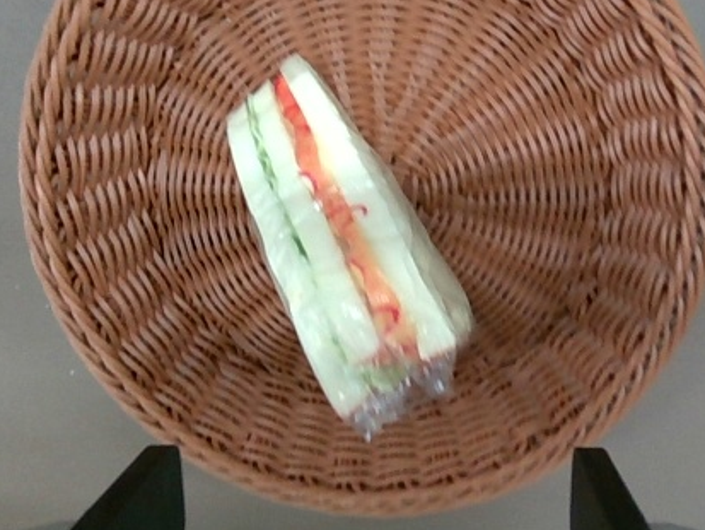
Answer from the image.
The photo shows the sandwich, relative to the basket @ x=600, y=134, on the left.
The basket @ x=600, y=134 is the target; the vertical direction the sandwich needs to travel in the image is up.
